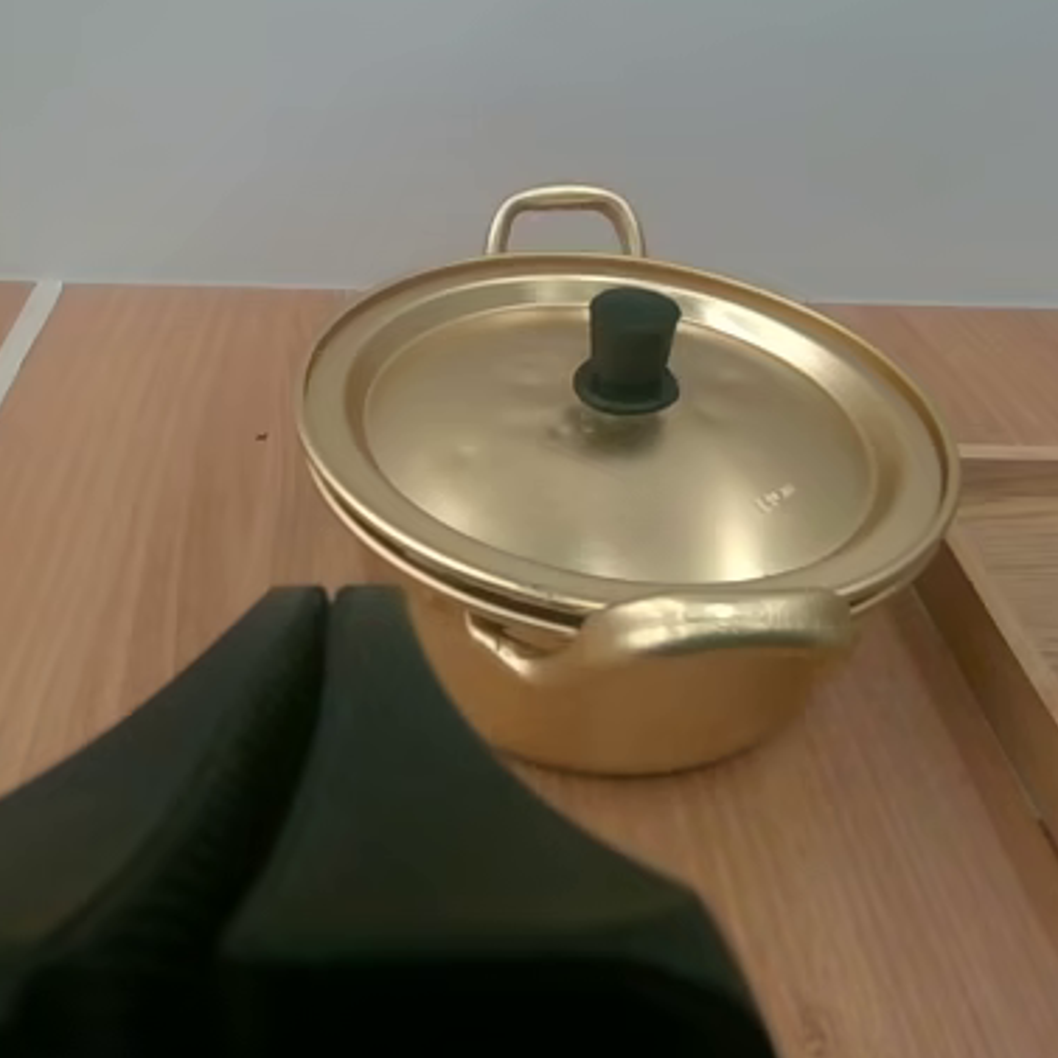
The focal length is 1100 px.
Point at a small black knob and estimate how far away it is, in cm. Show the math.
Location: (630, 355)
Endpoints: (624, 417), (629, 288)
Size in the image = √((629 - 624)² + (417 - 288)²) = 129 px
Physical size ≈ 3.2 cm
Distance from the camera = focal length · physical size / size in the image = 1100 · 3.2 / 129 = 27.3 cm
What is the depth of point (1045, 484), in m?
0.368
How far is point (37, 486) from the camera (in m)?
0.362
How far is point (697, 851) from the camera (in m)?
0.257
